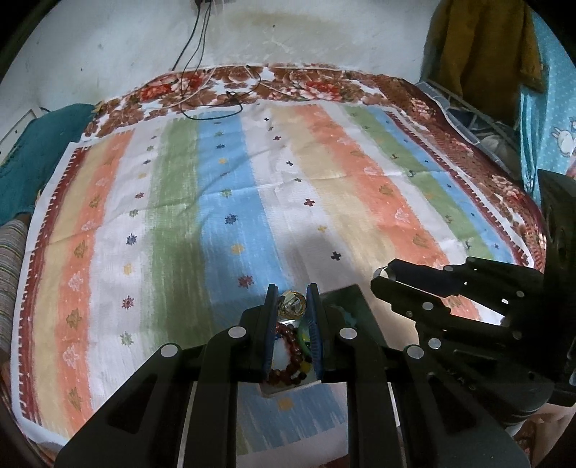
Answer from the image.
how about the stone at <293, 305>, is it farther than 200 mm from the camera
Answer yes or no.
no
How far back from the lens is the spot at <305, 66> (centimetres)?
79 cm
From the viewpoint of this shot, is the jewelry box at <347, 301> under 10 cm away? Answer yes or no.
no
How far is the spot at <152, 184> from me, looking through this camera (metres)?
0.39 m
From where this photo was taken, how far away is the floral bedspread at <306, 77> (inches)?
30 in
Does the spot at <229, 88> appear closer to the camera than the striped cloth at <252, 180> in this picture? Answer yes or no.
no
